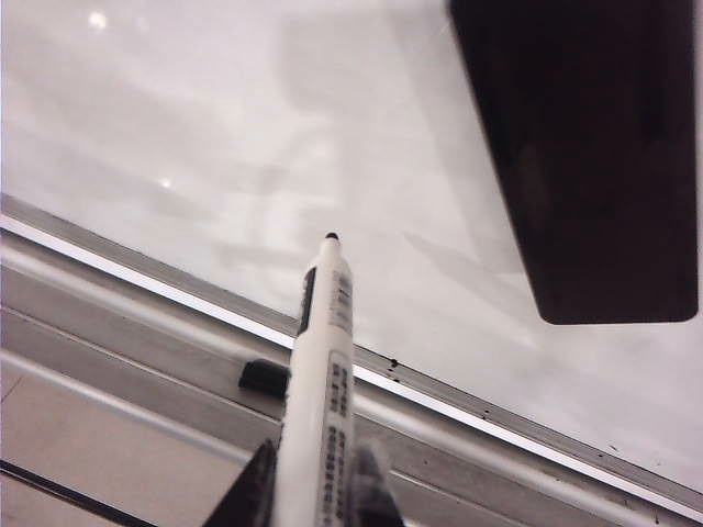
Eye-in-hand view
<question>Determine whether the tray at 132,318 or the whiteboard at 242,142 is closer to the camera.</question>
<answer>The whiteboard.</answer>
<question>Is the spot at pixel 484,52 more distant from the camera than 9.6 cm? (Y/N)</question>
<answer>Y.</answer>
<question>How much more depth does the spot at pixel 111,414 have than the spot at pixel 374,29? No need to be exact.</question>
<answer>12 cm.</answer>
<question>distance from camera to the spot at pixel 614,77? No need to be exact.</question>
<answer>12 cm.</answer>
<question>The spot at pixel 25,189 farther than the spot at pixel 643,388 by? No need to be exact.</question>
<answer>4 cm.</answer>
